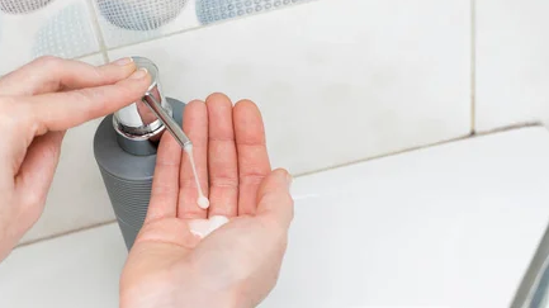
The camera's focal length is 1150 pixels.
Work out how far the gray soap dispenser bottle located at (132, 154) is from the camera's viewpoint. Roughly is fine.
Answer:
Around 81 centimeters.
